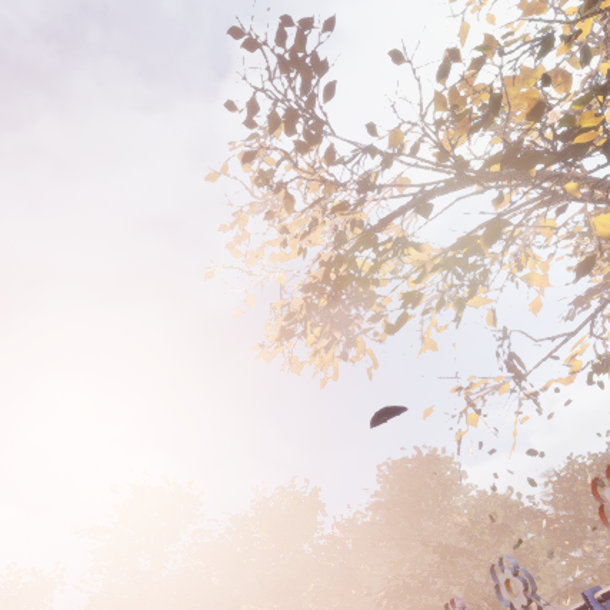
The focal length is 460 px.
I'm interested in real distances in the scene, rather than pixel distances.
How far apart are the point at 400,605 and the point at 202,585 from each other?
2555cm

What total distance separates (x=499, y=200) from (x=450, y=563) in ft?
121

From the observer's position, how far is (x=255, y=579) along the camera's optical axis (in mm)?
60172

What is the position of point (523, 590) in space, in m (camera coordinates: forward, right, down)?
(8.34, 4.14, 5.45)

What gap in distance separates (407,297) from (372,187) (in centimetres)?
580

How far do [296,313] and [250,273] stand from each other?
288 centimetres

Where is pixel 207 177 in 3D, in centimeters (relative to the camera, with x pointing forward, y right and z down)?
(2033, -426, -541)

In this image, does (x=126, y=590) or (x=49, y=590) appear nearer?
(x=49, y=590)

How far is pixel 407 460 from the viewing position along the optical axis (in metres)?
50.8

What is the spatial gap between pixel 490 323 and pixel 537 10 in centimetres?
1253

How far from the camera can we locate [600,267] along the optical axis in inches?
1571

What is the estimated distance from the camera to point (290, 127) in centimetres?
1585

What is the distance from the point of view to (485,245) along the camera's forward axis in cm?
1469

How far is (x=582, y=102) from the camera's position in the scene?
437 inches

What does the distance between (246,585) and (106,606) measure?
17.9m

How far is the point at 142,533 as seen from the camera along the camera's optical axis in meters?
62.5

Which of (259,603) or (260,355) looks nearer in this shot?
(260,355)

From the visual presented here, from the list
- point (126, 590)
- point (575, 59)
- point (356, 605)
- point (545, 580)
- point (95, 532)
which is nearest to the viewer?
point (575, 59)

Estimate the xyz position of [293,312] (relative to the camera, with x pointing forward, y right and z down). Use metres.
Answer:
(21.91, -0.59, 0.44)

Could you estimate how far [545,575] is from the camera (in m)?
44.1

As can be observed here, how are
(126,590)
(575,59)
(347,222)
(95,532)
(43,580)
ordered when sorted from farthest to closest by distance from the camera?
1. (126,590)
2. (95,532)
3. (43,580)
4. (575,59)
5. (347,222)

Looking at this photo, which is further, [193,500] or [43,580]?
[193,500]

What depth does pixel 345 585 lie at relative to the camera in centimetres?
5782
